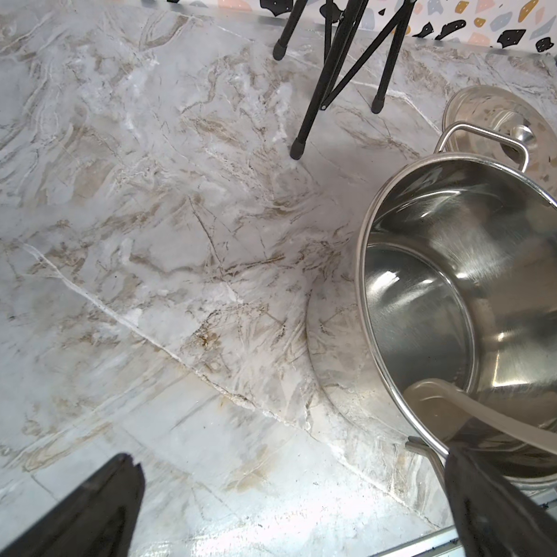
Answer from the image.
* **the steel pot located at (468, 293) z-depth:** 43.2 cm
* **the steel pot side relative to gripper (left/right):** right
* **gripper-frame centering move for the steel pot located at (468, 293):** right 24.1 cm, then down 11.0 cm
